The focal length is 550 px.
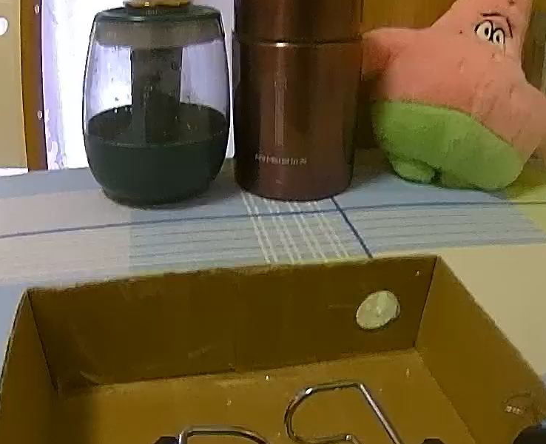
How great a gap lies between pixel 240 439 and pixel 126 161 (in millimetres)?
263

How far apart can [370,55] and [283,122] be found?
0.382ft

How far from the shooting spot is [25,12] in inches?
36.23

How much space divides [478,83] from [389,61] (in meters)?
0.086

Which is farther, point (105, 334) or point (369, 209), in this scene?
point (369, 209)

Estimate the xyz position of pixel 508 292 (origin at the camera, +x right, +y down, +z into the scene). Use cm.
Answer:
(16.4, 4.5, 35.9)

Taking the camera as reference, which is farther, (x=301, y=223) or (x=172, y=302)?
(x=301, y=223)

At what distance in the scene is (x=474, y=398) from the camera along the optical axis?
24.6 centimetres

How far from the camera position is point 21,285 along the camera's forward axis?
1.146ft

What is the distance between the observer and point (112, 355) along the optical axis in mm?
261

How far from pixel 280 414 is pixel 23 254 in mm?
238

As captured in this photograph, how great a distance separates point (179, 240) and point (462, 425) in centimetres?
24.5

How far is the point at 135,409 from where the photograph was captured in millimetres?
255

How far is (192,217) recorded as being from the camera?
1.457 feet

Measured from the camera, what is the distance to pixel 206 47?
0.433 meters

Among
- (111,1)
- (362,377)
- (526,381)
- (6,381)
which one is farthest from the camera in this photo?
(111,1)

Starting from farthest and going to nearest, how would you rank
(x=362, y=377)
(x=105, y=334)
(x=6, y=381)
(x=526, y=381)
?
(x=362, y=377), (x=105, y=334), (x=526, y=381), (x=6, y=381)

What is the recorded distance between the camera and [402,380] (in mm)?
280

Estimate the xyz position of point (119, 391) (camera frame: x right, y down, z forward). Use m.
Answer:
(-0.079, 0.084, 0.265)

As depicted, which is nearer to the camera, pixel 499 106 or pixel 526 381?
pixel 526 381

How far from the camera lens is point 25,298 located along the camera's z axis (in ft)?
0.758

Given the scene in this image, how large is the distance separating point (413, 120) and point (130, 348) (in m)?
0.322

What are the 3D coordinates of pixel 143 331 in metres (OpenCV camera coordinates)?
(-0.063, 0.052, 0.260)
